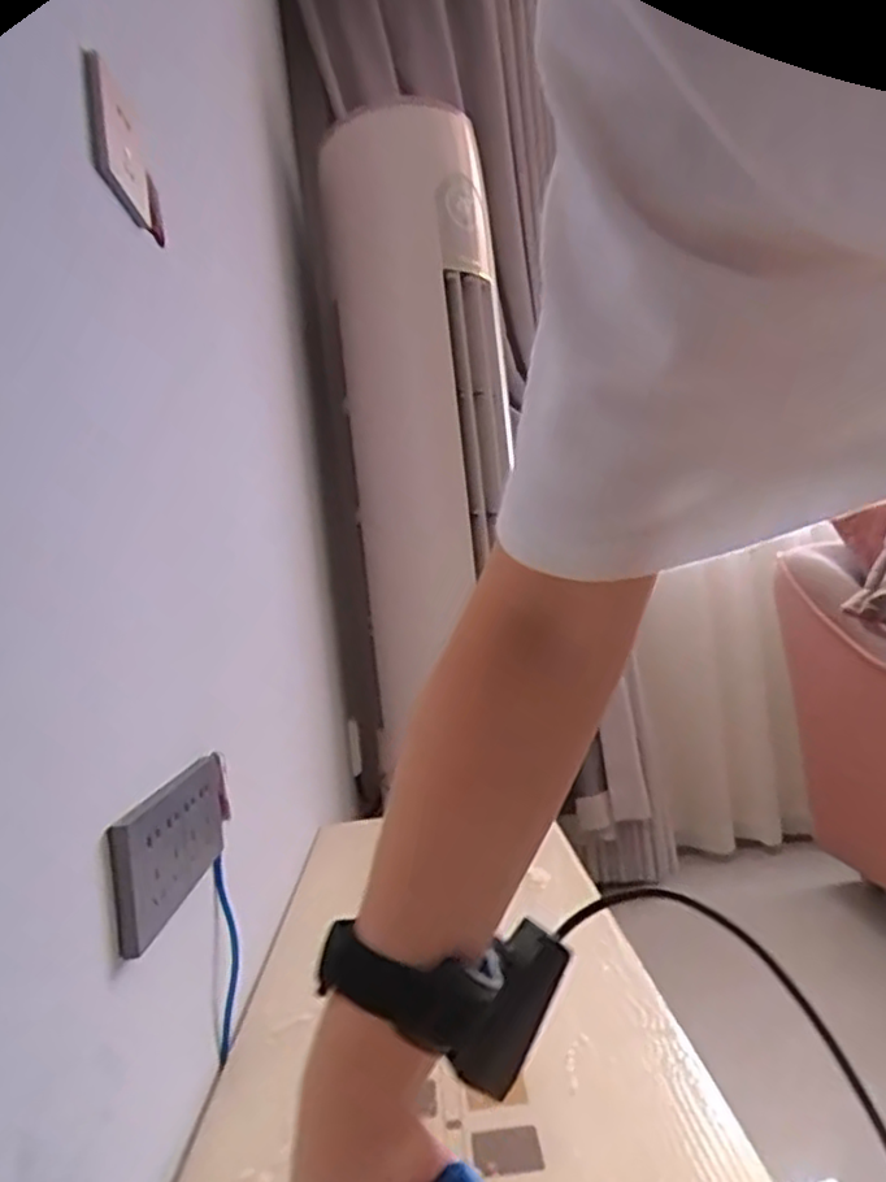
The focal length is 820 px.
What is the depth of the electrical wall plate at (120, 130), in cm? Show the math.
Opposite edges: (93, 50), (133, 221)
Actual size: about 12.8 cm
Apparent size = sqrt((133 - 93)^2 + (221 - 50)^2) = 176 px
Distance = focal length * actual size / apparent size = 820 * 12.8 / 176 = 59.6 cm
